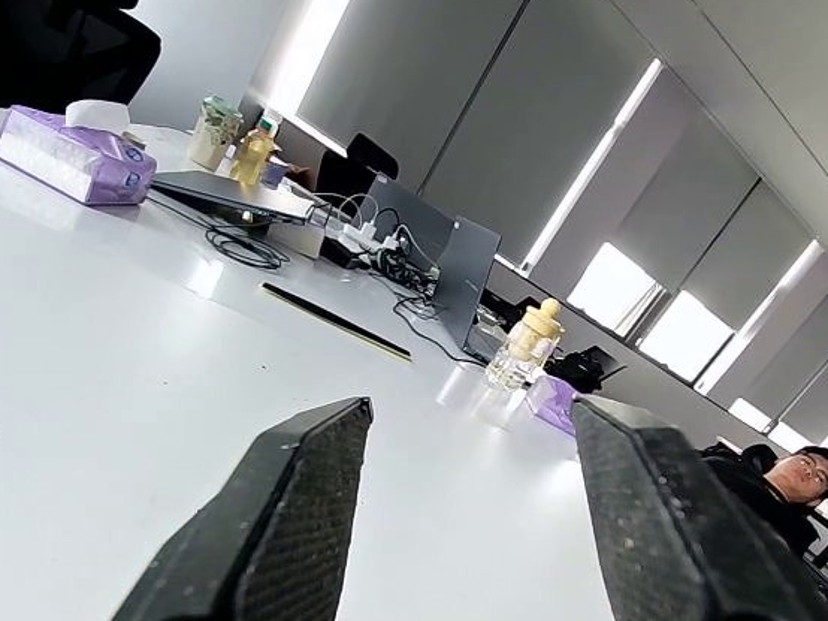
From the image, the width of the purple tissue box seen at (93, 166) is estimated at 0.071 m.
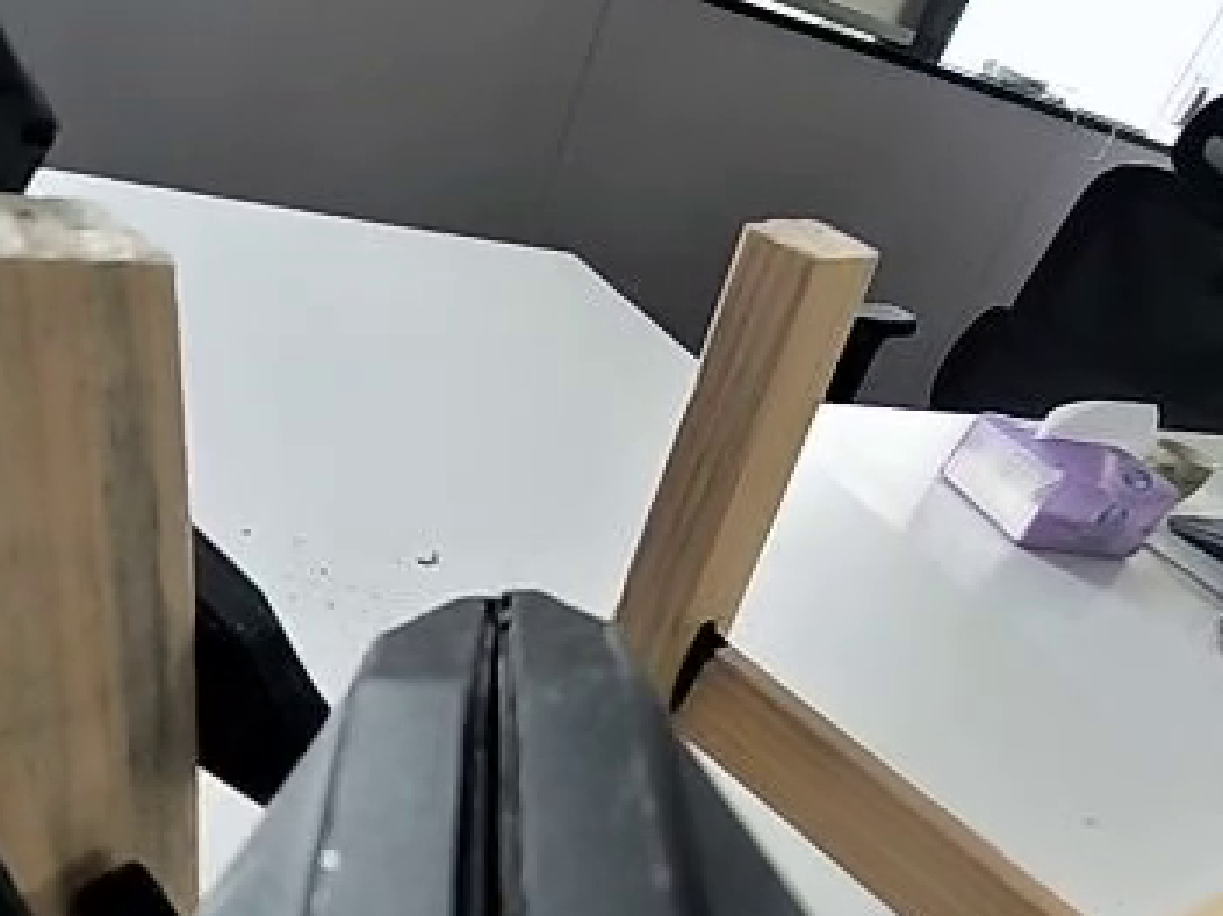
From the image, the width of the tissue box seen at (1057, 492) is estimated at 0.079 m.
